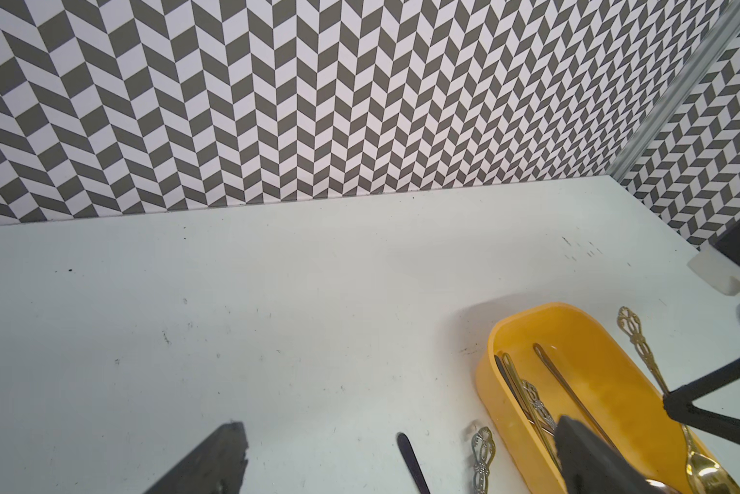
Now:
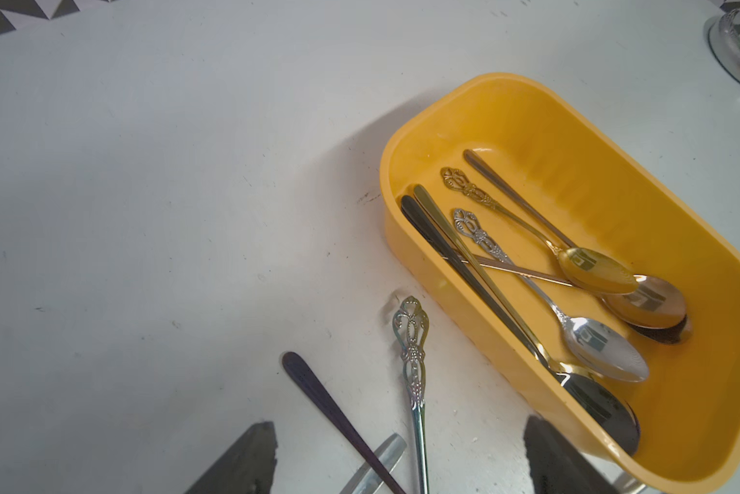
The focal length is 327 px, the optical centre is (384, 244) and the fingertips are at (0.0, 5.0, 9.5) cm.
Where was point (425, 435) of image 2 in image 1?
out of view
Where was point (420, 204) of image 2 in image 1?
[507, 365]
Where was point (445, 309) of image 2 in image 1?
[508, 446]
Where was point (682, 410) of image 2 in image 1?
out of view
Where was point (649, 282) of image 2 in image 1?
[668, 488]
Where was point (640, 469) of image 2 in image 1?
out of view
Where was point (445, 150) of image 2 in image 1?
[523, 339]
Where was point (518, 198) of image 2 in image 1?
[568, 389]
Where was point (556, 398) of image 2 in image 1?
out of view
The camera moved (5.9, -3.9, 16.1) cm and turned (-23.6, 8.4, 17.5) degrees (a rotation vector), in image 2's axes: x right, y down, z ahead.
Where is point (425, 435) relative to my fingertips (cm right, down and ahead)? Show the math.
Match in image 1: out of view, so can't triangulate
Depth ≈ 20.5 cm
Right of the camera ≈ 2.5 cm
Down from the camera ≈ 11.1 cm
From the fingertips = (right, down, depth) − fingertips = (2.5, 11.1, 20.5) − (0.0, 5.0, 9.5) = (2.5, 6.1, 11.0) cm
Is that point where the fingertips would close? no
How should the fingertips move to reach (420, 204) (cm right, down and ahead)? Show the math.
Match in image 1: (507, 365)
Lens distortion: small, but non-square pixels can throw off triangulation
Depth ≈ 26.1 cm
Right of the camera ≈ 2.9 cm
Down from the camera ≈ -3.0 cm
From the fingertips = (right, down, depth) − fingertips = (2.9, -3.0, 26.1) − (0.0, 5.0, 9.5) = (2.9, -8.0, 16.6) cm
Is that point where the fingertips would close? no
